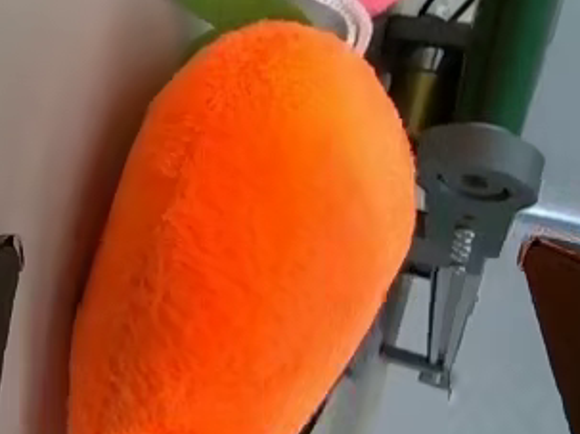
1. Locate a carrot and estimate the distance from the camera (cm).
(242, 270), 10.3 centimeters
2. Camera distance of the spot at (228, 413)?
10.8 centimeters.
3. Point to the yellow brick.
Yellow brick not found.
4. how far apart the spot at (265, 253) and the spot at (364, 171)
1.9 centimeters.
